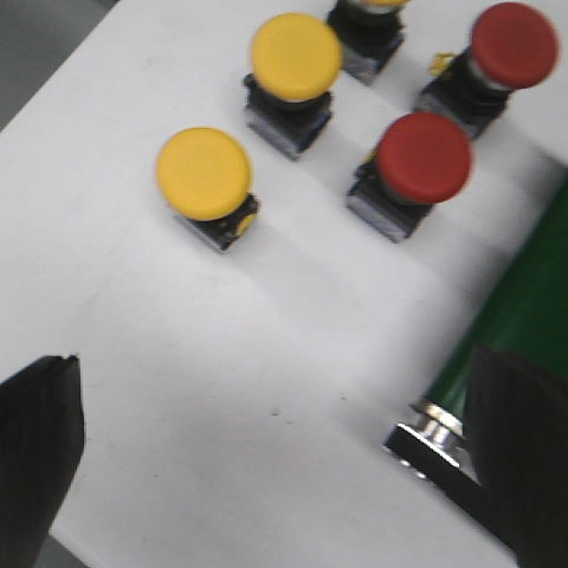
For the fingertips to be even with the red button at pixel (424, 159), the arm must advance 13.4 cm.
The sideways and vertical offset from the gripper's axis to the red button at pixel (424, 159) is 6.2 cm right and 2.8 cm up.
